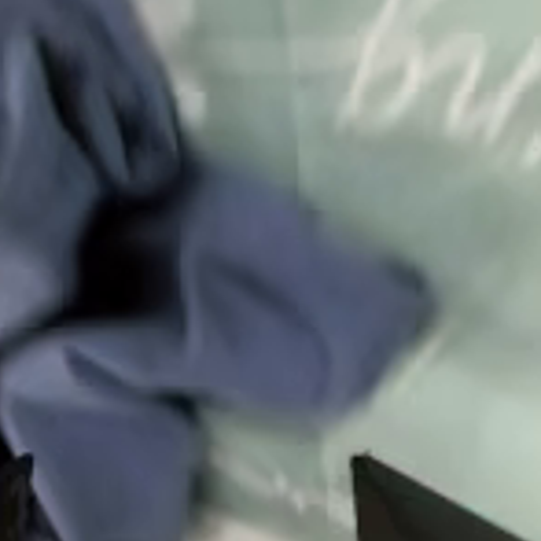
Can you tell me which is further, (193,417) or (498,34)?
(193,417)

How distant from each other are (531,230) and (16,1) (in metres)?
0.138

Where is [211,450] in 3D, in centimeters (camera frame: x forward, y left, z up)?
(25.0, 1.8, -5.4)

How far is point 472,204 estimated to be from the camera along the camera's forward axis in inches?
6.50

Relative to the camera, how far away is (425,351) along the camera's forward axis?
0.610ft

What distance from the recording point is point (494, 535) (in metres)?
0.150

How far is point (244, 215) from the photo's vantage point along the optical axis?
0.200m

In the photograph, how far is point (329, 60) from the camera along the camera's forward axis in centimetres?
17.0

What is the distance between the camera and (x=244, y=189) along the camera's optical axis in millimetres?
197

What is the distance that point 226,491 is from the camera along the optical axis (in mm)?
255

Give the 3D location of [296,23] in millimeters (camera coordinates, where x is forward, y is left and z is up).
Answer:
(171, -5, 49)

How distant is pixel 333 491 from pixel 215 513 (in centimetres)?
5.5

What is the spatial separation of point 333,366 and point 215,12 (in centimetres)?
8.4

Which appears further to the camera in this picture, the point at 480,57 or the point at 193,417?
the point at 193,417

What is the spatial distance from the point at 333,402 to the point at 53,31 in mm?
115

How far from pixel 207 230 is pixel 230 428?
0.064 metres

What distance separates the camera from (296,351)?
0.205 m

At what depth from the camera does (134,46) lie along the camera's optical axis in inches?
7.81

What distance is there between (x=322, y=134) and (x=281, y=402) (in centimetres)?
7.1

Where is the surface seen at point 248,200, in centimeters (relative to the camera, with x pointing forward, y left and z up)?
(19.8, 0.5, 1.6)
